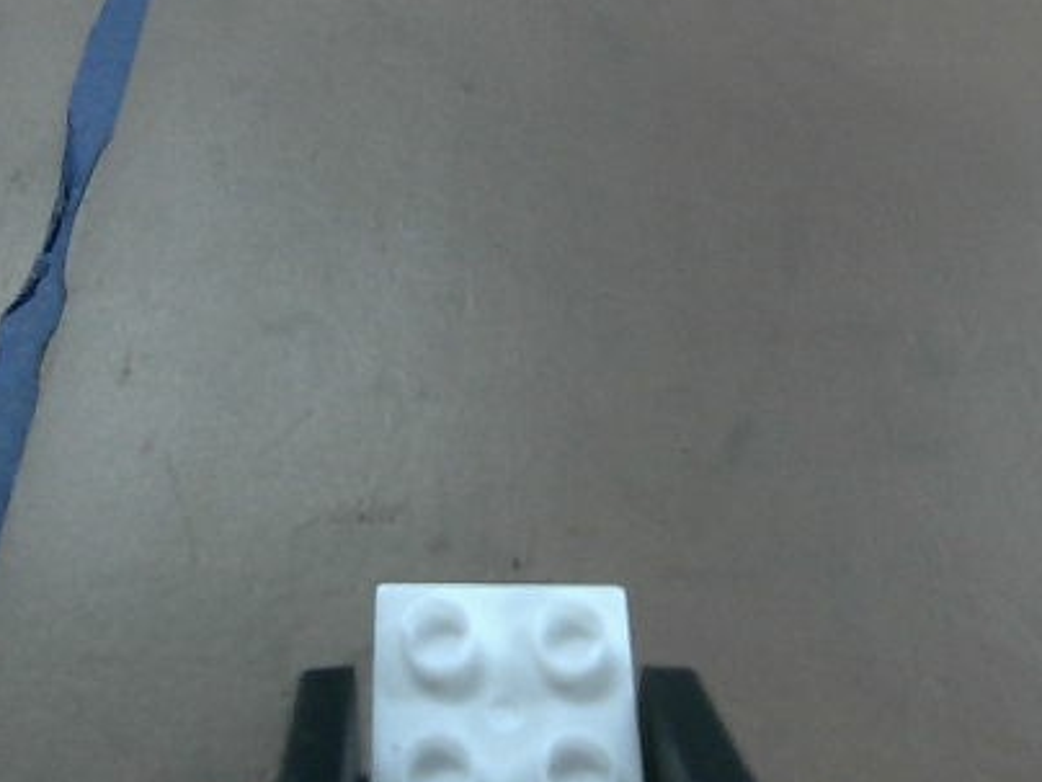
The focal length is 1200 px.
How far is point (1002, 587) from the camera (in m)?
0.171
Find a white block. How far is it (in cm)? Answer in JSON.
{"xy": [509, 762], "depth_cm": 13.9}
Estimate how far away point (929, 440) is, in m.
0.185
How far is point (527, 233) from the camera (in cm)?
20.9
